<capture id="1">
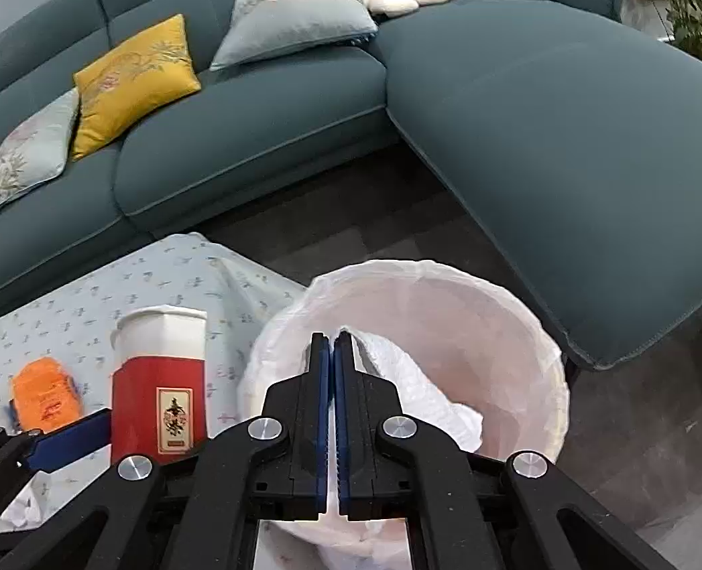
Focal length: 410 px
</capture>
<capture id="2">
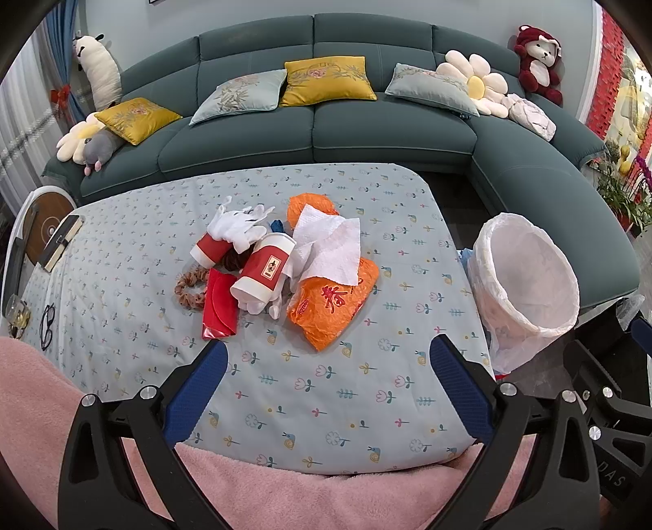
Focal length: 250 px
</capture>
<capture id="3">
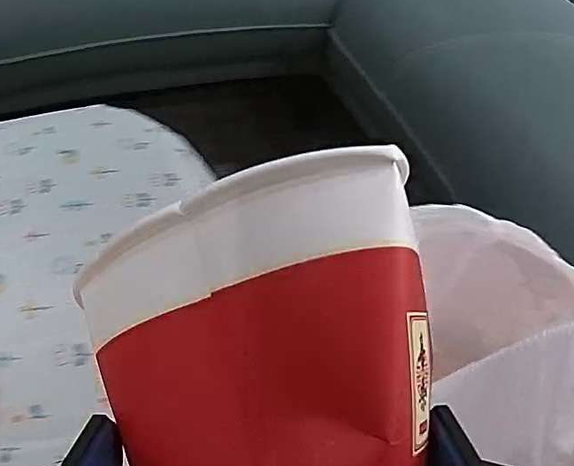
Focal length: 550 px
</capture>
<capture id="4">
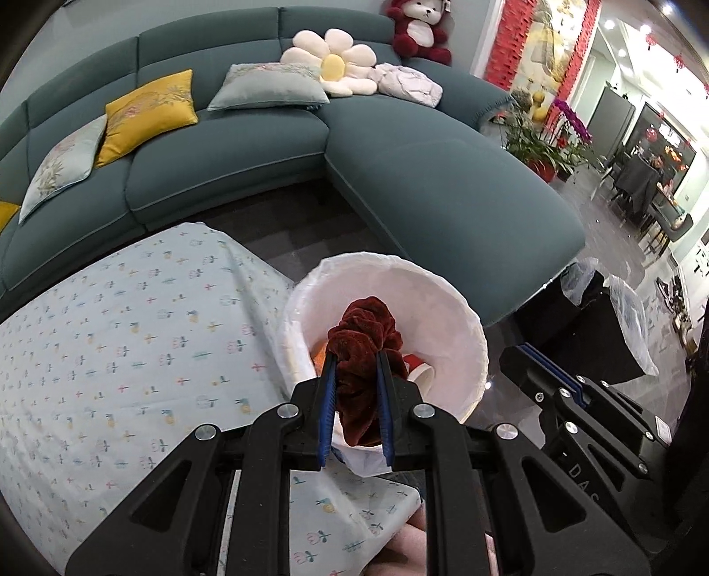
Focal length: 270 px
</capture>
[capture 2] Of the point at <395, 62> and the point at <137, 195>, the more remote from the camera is the point at <395, 62>.
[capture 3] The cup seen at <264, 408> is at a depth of 0.094 m.
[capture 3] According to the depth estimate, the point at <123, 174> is 0.407 m from the camera.
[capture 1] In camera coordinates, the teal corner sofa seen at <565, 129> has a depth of 0.534 m.
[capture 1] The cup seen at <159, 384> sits 0.147 m from the camera.
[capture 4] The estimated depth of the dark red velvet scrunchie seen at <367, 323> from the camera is 0.129 m.
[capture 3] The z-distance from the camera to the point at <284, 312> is 0.096 m.
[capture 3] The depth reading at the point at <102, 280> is 0.115 m.
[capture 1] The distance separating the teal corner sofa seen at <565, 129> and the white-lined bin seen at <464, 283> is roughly 0.364 m.
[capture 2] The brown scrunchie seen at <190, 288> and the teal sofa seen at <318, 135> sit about 0.750 m from each other.
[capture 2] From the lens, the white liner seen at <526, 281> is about 0.443 m away.
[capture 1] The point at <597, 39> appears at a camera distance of 0.692 m.
